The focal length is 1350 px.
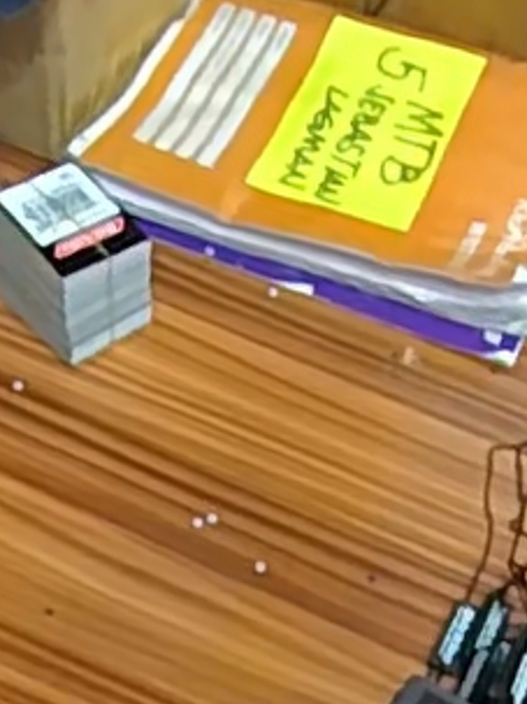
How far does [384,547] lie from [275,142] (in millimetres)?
200

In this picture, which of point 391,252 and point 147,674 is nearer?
point 147,674

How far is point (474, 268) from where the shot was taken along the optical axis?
1.761 feet

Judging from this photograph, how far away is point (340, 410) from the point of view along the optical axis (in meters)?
0.510

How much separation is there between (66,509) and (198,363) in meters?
0.083

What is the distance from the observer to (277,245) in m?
0.546

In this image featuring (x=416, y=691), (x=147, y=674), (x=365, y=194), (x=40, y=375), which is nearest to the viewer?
(x=416, y=691)

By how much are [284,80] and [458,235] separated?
115mm

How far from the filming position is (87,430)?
19.58 inches

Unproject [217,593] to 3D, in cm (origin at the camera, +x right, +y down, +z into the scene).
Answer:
(-1.6, 8.2, 45.4)

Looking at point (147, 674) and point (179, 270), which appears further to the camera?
point (179, 270)

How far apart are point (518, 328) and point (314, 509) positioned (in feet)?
0.387

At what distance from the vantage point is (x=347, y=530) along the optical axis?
473 millimetres

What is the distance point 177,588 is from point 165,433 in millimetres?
67

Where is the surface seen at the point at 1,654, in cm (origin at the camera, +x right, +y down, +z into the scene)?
(-8.5, 9.8, 43.6)

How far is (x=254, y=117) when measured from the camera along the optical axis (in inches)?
23.42

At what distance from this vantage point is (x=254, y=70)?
23.97 inches

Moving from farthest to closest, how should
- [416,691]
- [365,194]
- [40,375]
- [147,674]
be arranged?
1. [365,194]
2. [40,375]
3. [147,674]
4. [416,691]

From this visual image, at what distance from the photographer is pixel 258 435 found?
1.643 feet

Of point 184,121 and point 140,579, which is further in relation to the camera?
point 184,121

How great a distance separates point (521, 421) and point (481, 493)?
0.039m

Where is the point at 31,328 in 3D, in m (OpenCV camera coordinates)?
(-0.090, -0.009, 0.530)

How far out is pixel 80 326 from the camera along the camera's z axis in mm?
503
